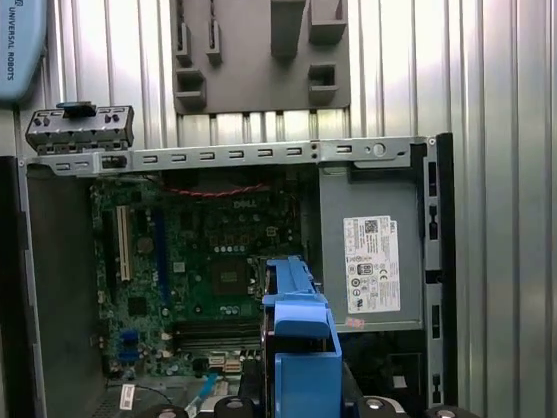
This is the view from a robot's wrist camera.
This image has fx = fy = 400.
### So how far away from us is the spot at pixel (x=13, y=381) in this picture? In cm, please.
30.4 centimeters.

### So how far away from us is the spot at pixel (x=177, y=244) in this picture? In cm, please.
45.9 centimeters.

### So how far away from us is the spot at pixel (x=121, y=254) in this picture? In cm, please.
44.6 centimeters.

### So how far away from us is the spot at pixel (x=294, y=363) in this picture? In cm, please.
12.0 centimeters.

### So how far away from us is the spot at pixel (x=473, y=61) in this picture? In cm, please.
47.6 centimeters.

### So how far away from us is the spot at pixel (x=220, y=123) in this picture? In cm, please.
47.4 centimeters.

